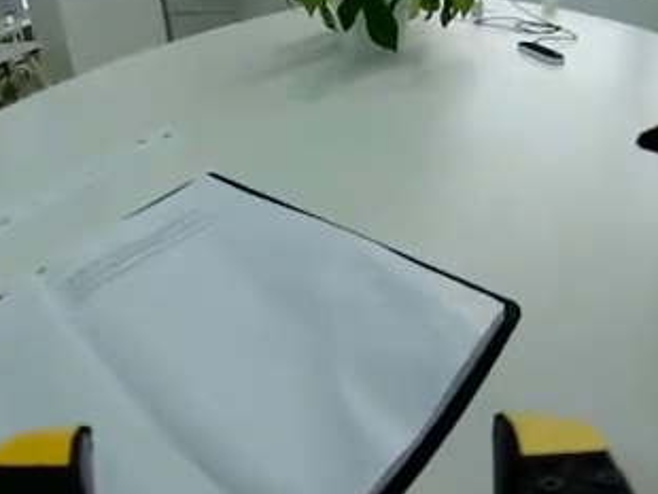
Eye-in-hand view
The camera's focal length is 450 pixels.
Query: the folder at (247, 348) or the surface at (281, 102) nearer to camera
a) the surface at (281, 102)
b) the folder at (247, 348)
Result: b
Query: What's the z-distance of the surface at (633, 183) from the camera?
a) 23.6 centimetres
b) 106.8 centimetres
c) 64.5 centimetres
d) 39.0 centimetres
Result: d
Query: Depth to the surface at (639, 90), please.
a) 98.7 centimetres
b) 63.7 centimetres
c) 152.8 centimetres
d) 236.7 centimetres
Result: b
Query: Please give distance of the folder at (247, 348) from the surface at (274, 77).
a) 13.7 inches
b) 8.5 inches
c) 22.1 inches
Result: c
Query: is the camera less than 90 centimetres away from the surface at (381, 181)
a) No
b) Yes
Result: b
